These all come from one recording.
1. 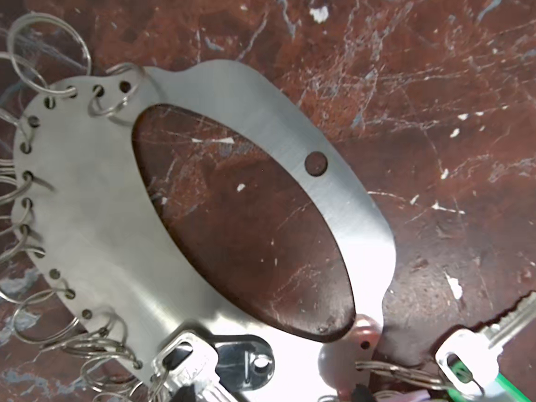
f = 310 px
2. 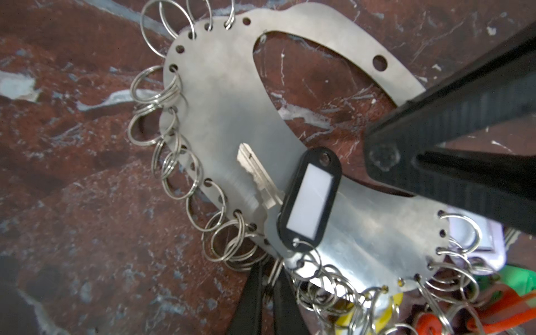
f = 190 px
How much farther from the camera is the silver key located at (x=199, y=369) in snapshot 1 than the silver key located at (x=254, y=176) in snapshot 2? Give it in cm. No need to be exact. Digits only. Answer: 3
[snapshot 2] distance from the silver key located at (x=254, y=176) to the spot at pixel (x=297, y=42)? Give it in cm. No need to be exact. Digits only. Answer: 7
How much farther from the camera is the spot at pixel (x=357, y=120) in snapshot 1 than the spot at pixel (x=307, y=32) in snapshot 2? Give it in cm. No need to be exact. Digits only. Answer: 2
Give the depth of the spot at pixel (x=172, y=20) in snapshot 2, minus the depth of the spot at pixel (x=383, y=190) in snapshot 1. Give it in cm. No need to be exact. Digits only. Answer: -3
